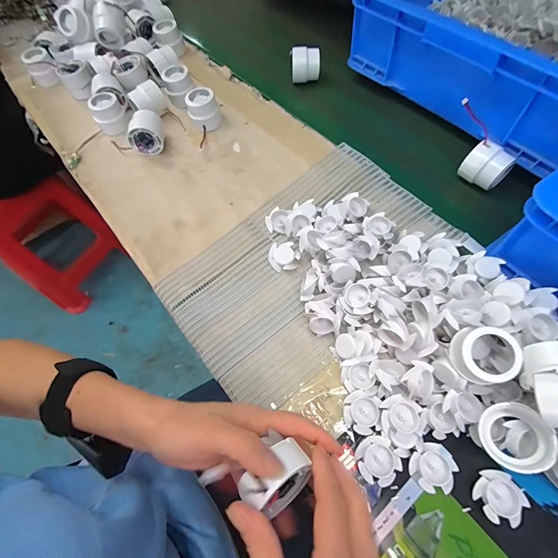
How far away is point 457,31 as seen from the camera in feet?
1.28

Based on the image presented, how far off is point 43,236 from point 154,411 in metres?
1.58

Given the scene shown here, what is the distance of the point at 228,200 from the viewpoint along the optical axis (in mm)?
472

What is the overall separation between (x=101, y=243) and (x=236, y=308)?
3.339 ft

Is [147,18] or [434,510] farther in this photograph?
[147,18]

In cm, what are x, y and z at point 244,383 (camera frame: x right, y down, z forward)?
(-3.9, 11.7, 34.8)

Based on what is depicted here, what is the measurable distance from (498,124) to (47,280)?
138.9cm

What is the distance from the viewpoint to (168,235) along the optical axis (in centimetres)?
45.2

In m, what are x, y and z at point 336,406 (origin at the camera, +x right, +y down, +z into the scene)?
(0.061, 0.136, 0.333)

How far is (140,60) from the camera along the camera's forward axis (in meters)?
0.57

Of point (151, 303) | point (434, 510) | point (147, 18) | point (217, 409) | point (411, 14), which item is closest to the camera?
point (217, 409)

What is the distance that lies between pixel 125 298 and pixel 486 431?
130.5 cm

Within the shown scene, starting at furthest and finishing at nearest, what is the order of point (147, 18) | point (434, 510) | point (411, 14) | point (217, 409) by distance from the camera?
point (147, 18), point (411, 14), point (434, 510), point (217, 409)

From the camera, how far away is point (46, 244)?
1435 millimetres

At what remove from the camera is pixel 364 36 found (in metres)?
0.51

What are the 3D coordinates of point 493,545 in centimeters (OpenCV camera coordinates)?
(18.6, 23.0, 27.1)

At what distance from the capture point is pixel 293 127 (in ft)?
1.72

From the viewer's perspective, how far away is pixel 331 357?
35.7cm

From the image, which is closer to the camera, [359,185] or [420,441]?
[420,441]

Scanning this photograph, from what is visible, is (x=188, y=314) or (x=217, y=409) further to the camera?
(x=188, y=314)

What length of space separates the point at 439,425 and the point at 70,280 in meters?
1.31

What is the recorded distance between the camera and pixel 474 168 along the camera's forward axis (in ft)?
1.40

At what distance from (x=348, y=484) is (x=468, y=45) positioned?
50.3 cm
